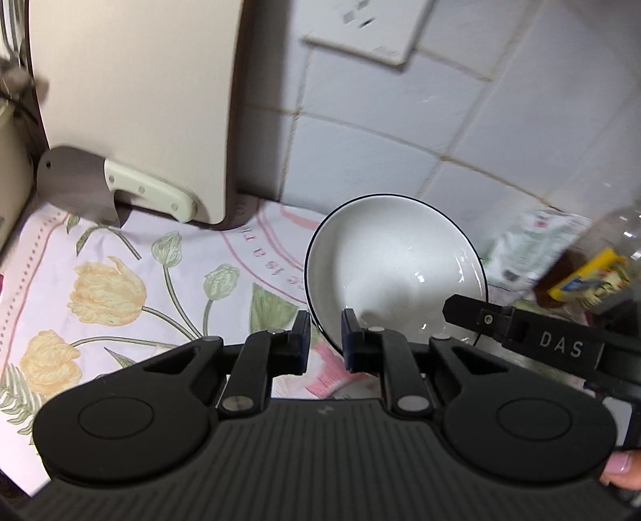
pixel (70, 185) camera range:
246 mm.
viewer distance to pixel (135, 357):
226 mm.
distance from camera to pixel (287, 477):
40 mm.
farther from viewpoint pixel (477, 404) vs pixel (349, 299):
Pixel (349, 299).
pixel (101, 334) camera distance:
226 mm.
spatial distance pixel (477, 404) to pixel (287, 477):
45 mm.
